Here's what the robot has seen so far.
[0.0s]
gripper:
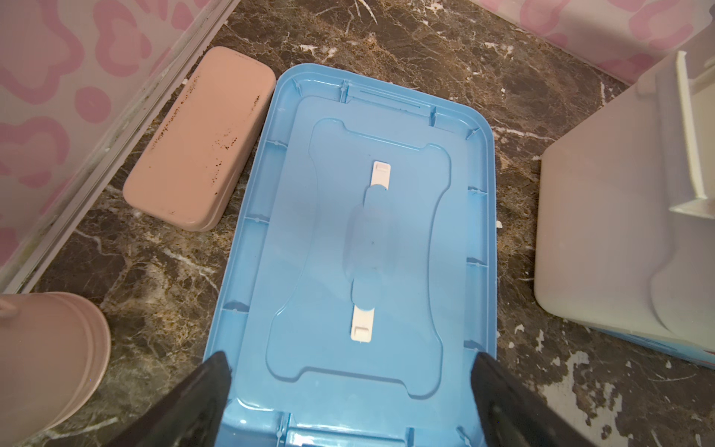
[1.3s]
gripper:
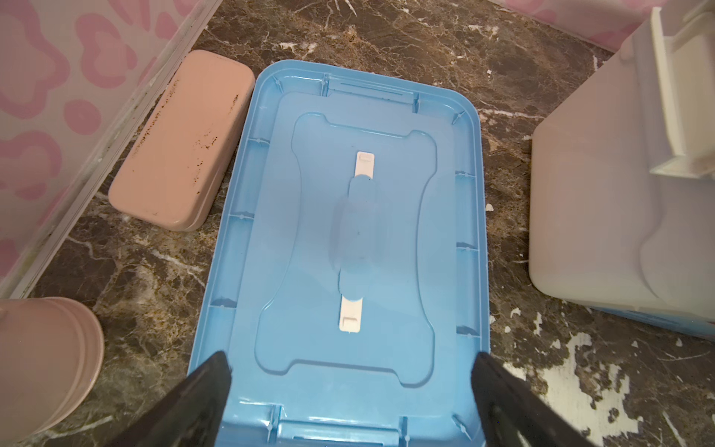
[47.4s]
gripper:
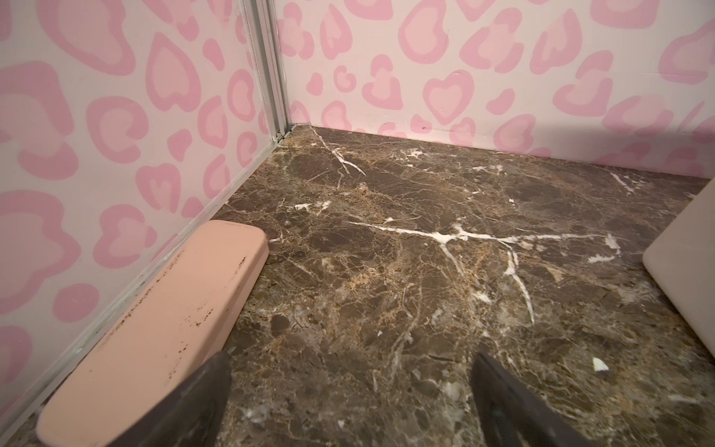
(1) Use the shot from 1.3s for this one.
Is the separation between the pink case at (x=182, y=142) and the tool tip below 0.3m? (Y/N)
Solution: Y
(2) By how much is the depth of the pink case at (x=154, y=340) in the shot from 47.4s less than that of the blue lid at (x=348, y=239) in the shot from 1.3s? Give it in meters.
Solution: 0.075
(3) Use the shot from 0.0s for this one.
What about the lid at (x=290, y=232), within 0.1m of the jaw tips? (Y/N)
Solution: N
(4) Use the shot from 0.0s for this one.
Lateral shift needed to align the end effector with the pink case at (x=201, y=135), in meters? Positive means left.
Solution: 0.124
